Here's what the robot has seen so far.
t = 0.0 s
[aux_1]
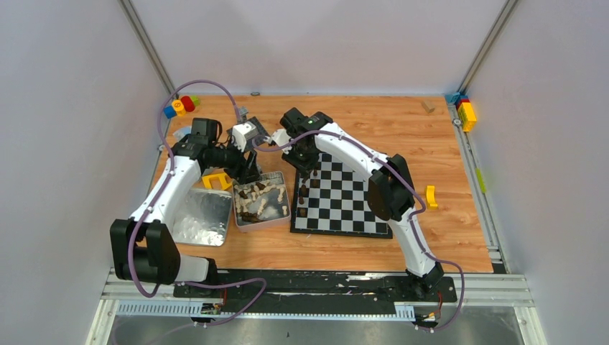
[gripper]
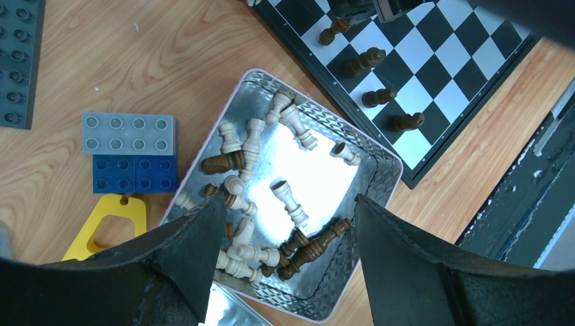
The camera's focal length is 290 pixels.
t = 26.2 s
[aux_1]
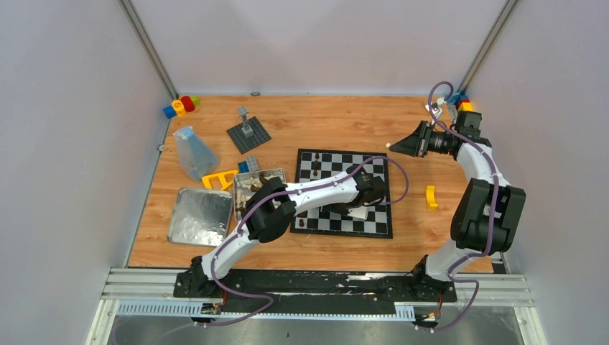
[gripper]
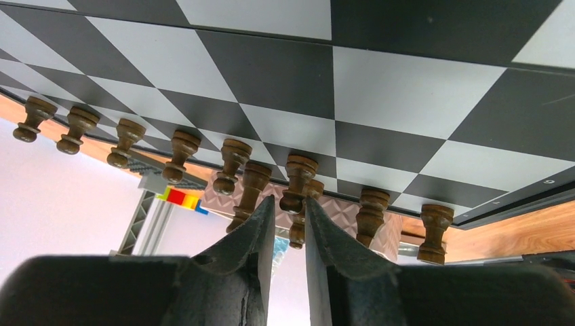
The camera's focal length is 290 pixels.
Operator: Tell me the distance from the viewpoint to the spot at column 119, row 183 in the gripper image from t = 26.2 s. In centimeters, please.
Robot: Approximately 66.6 centimetres.
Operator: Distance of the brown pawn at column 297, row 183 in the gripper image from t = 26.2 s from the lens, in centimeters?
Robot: Around 14.7 centimetres.
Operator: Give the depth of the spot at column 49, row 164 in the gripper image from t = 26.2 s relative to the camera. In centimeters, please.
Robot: Its depth is about 51.6 centimetres.
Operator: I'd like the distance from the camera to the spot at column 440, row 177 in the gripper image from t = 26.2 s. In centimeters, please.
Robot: It's 12.1 centimetres away.
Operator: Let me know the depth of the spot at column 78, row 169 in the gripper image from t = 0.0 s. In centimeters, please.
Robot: The camera is 24.9 centimetres from the spot at column 78, row 169 in the gripper image from t = 0.0 s.
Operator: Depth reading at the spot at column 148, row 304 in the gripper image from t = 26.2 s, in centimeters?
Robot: Around 3.1 centimetres.
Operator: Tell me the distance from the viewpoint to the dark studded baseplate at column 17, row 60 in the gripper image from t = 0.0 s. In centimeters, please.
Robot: Roughly 22.4 centimetres.
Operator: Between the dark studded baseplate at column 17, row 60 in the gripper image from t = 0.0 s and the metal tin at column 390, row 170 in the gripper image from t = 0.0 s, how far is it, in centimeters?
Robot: I get 33.0 centimetres.
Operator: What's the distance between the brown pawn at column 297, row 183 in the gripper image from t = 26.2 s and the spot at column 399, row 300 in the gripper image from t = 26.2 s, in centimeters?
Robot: About 11.4 centimetres.
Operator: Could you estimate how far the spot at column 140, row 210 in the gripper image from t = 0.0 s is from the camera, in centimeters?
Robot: The camera is 25.0 centimetres from the spot at column 140, row 210 in the gripper image from t = 0.0 s.
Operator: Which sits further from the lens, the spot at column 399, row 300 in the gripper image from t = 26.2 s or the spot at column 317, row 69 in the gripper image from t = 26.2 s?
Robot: The more distant is the spot at column 317, row 69 in the gripper image from t = 26.2 s.
